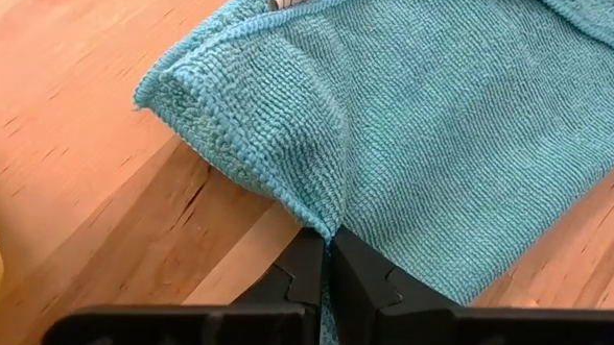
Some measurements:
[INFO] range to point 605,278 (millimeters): 162
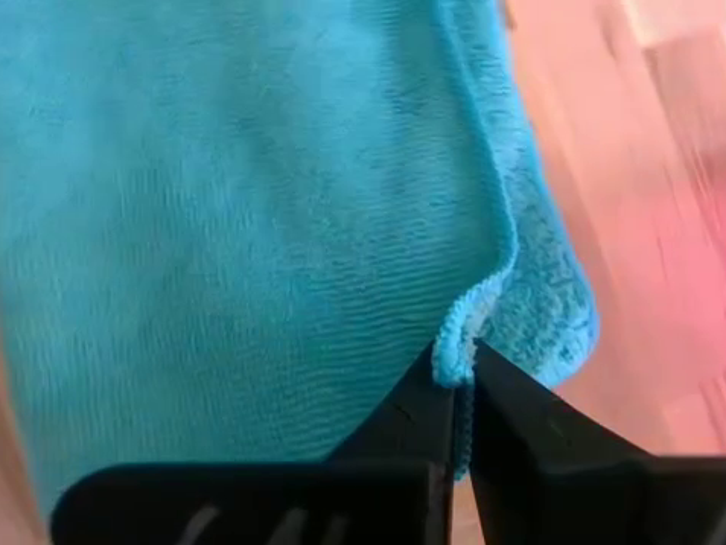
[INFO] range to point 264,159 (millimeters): 140
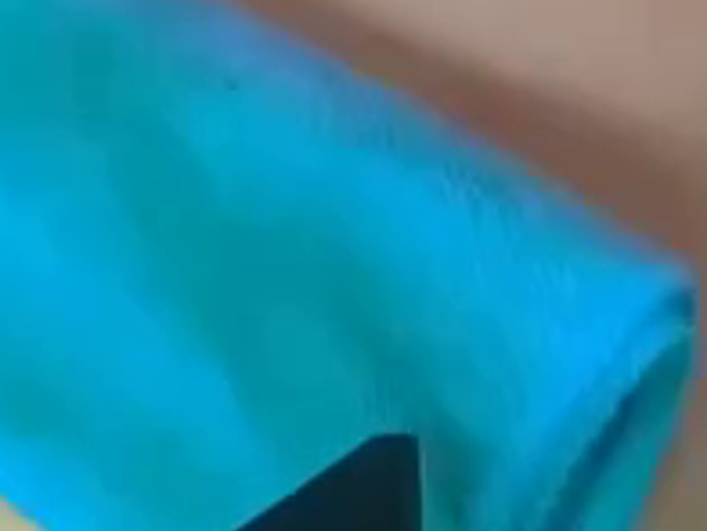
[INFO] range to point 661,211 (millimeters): 121
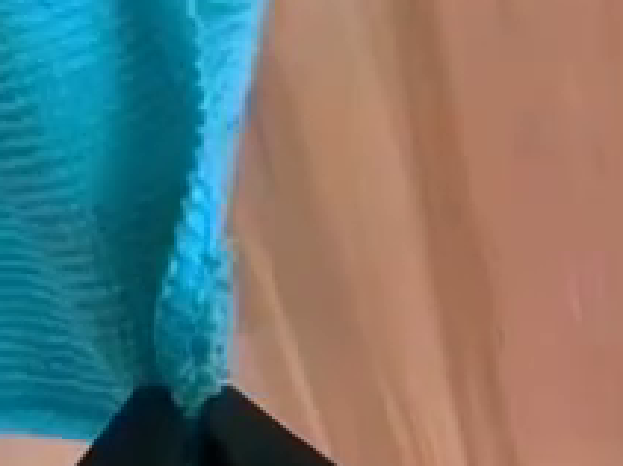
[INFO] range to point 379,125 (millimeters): 155
